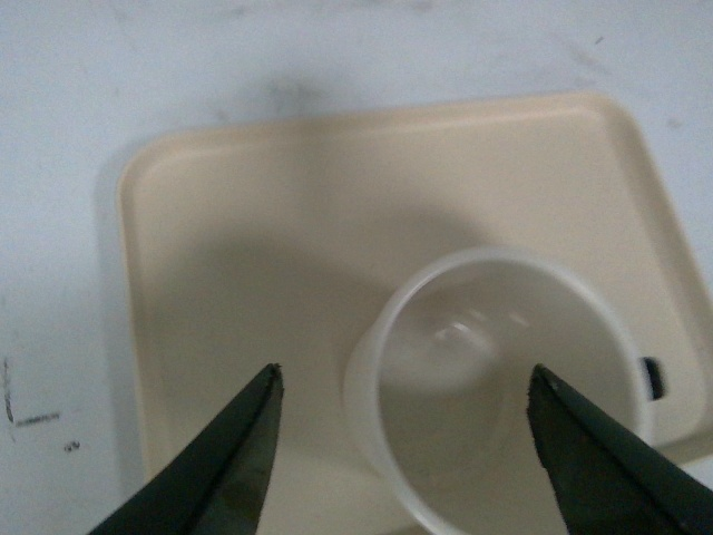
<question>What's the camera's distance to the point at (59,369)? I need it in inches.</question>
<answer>About 7.5in from the camera.</answer>
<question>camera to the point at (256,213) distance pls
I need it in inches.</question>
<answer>8.9in.</answer>
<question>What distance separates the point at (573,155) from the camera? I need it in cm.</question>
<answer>Estimated at 27.0cm.</answer>
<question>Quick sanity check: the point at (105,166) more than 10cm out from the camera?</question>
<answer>Yep</answer>
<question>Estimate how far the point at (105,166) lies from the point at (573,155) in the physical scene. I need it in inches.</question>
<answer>roughly 10.4in</answer>
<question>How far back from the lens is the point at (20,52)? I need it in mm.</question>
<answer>Approximately 233mm.</answer>
